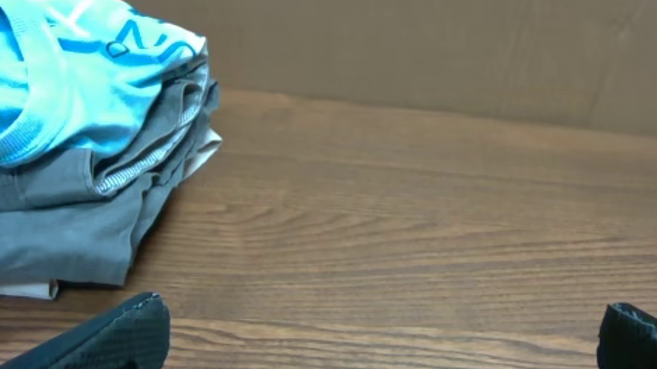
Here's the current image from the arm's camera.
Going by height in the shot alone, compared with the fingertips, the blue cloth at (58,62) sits higher.
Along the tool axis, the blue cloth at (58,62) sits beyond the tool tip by 213 mm.
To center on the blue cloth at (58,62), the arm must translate left.
